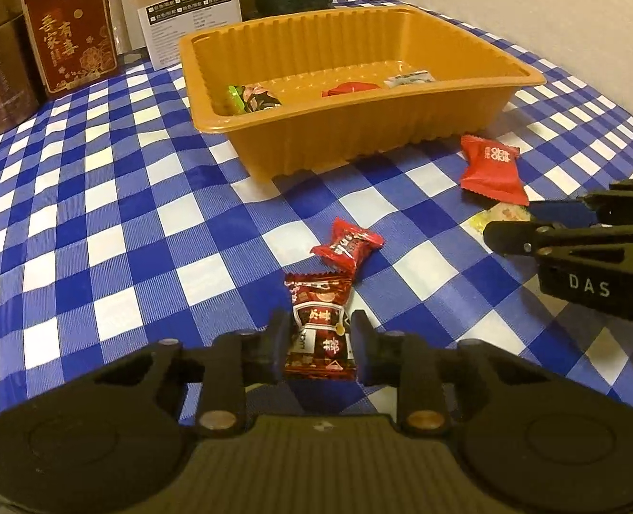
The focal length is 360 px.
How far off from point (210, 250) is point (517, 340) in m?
0.18

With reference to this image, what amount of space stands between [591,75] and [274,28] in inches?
18.48

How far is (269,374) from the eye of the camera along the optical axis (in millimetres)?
96

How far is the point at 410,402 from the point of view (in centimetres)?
6.8

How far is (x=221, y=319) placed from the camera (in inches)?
6.99

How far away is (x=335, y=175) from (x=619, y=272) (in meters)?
0.19

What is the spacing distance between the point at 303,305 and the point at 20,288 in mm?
197

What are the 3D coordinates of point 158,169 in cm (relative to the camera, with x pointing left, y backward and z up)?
(12.5, -25.4, 6.7)

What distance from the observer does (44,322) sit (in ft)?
0.55

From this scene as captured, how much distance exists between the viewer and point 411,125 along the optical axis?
0.24 metres

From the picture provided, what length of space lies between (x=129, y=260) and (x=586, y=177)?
14.47 inches

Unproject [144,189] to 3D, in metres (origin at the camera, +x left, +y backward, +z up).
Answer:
(0.129, -0.240, 0.049)

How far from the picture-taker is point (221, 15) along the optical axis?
377mm

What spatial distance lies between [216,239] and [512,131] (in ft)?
0.91

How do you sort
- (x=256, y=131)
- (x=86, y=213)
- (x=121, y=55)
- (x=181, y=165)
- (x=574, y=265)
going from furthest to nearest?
(x=121, y=55)
(x=181, y=165)
(x=86, y=213)
(x=256, y=131)
(x=574, y=265)

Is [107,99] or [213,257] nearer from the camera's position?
[213,257]

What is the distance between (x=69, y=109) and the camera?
1.097ft

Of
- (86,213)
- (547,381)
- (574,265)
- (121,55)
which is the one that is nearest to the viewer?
(547,381)

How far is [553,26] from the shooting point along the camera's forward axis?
14.80 inches

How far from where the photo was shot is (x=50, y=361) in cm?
15.2

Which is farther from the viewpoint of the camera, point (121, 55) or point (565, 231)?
point (121, 55)

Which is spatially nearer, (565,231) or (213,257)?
(565,231)

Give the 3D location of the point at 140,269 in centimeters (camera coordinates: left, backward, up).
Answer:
(10.6, -19.6, -0.9)
